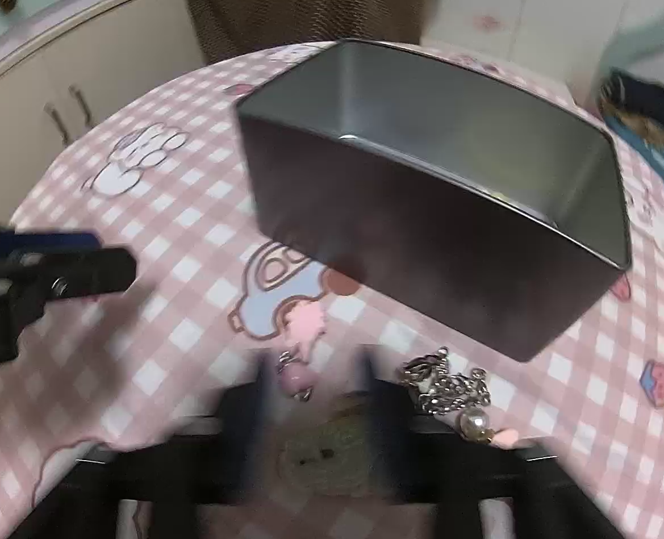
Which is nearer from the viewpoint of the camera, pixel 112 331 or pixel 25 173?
pixel 112 331

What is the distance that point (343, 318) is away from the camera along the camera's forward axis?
5.65 inches

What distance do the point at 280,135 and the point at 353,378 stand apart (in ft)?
0.301

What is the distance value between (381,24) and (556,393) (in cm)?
87.1

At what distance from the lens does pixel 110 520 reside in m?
0.050

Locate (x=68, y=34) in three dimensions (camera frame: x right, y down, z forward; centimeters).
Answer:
(-52.3, -48.6, 43.6)

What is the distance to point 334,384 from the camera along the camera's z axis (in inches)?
5.01

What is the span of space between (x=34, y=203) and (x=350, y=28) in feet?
2.287

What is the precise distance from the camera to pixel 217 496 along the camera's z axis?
0.063 m

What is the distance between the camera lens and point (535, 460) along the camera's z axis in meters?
0.065

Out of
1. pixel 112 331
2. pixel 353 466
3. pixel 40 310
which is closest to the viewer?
pixel 40 310

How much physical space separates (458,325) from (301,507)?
92 millimetres

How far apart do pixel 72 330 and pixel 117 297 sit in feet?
0.099

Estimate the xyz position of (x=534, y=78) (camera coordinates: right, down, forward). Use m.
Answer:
(0.797, -0.740, 1.053)

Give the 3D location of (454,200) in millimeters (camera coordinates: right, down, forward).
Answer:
(35, -19, 94)

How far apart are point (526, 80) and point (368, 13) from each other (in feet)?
1.642

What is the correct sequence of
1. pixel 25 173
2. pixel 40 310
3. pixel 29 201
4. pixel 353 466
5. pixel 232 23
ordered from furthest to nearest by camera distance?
pixel 232 23 → pixel 25 173 → pixel 29 201 → pixel 353 466 → pixel 40 310

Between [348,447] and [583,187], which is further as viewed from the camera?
[583,187]

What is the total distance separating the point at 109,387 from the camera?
12.2 cm

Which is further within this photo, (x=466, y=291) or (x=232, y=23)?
(x=232, y=23)

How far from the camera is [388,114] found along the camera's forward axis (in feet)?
0.610

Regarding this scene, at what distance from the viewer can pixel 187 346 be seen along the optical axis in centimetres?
13.5

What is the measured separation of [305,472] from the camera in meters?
0.107
